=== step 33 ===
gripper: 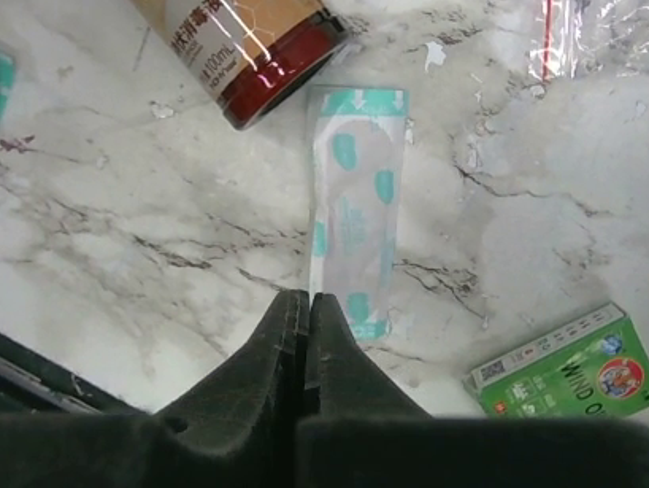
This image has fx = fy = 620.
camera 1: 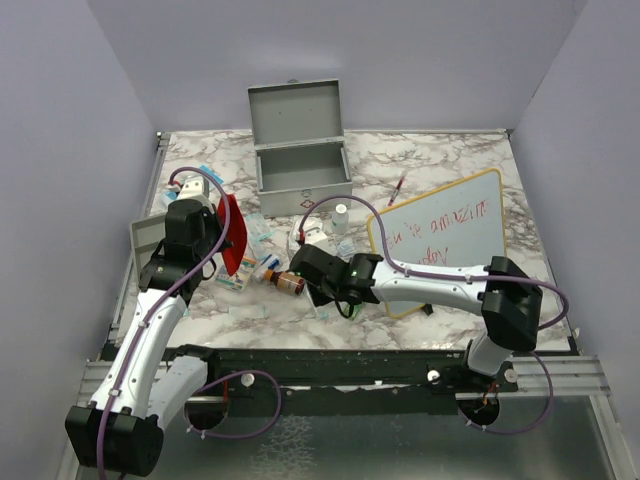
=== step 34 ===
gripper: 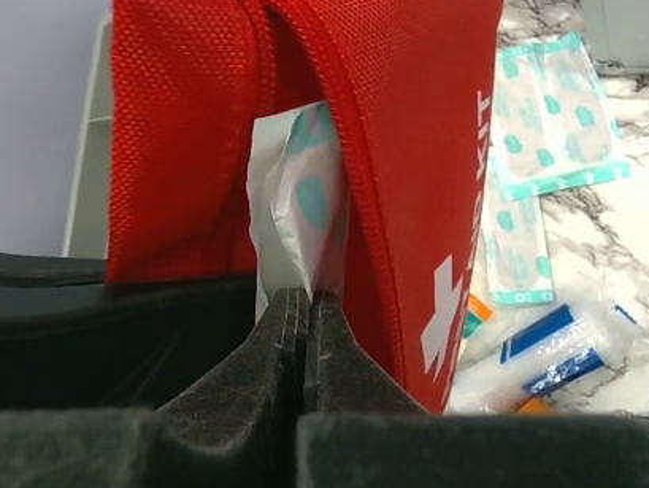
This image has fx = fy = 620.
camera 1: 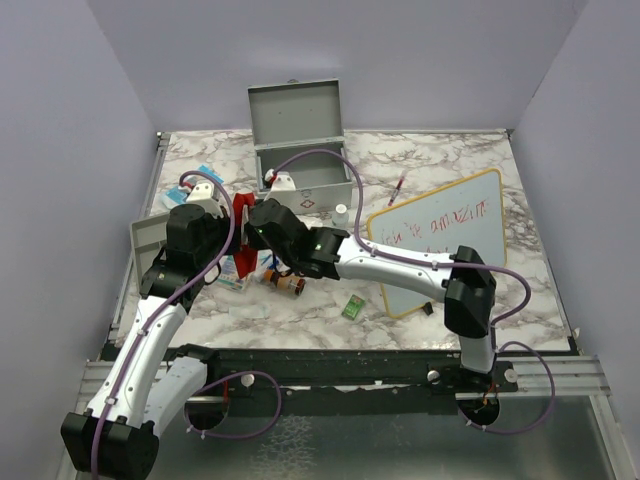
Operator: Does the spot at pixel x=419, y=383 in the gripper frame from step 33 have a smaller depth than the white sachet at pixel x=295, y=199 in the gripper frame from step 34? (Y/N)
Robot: N.
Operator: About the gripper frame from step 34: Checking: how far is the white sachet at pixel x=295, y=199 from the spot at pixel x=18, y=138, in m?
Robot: 0.421
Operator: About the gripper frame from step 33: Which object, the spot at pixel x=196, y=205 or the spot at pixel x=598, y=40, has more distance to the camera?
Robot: spot at pixel x=196, y=205
